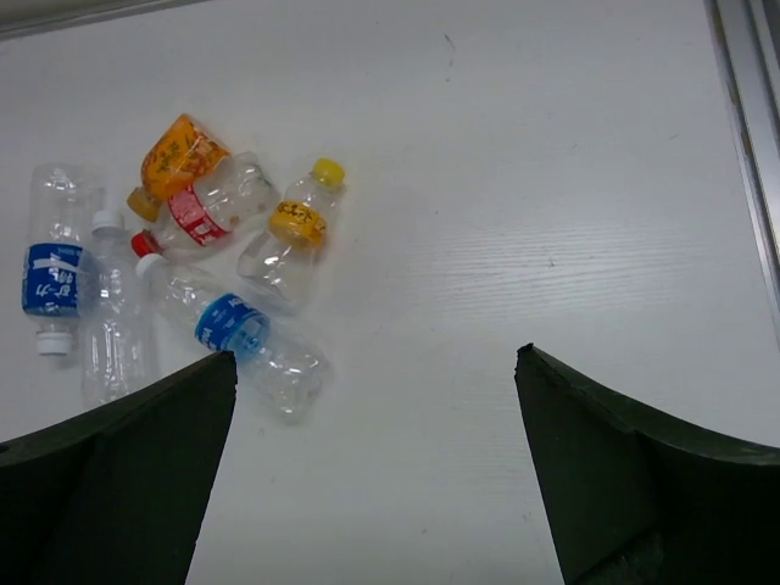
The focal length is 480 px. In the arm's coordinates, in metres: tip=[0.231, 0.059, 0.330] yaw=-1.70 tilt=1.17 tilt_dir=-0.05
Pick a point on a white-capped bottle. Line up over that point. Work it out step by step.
White-capped bottle: at (283, 366)
Where the gripper would land: (455, 411)
Gap right in the picture ≈ -0.168 m
Gap up in the picture ≈ 0.048 m
Picture right, in the arm's axes = (cos(yaw), sin(yaw)) = (cos(-1.70), sin(-1.70)) = (-0.129, -0.992)
Picture up, in the arm's axes = (-sin(yaw), cos(yaw)) = (0.992, -0.129)
Move = gap right × picture right + gap up × picture up = -0.168 × (-0.129, -0.992) + 0.048 × (0.992, -0.129) = (0.069, 0.160) m
New position = tip + move = (0.231, 0.059) + (0.069, 0.160) = (0.300, 0.219) m
Distance to move = √(0.069² + 0.160²) = 0.174 m
Lined up to begin with (within 0.02 m)? 0.174 ≥ 0.02, so no
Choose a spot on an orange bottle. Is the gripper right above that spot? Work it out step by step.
Orange bottle: at (185, 155)
Where the gripper would land: (455, 411)
Gap right in the picture ≈ -0.257 m
Gap up in the picture ≈ 0.258 m
Picture right, in the arm's axes = (cos(yaw), sin(yaw)) = (cos(-1.70), sin(-1.70)) = (-0.129, -0.992)
Picture up, in the arm's axes = (-sin(yaw), cos(yaw)) = (0.992, -0.129)
Move = gap right × picture right + gap up × picture up = -0.257 × (-0.129, -0.992) + 0.258 × (0.992, -0.129) = (0.289, 0.222) m
New position = tip + move = (0.231, 0.059) + (0.289, 0.222) = (0.520, 0.281) m
Distance to move = √(0.289² + 0.222²) = 0.364 m
Lined up (within 0.02 m)? 0.364 ≥ 0.02, so no
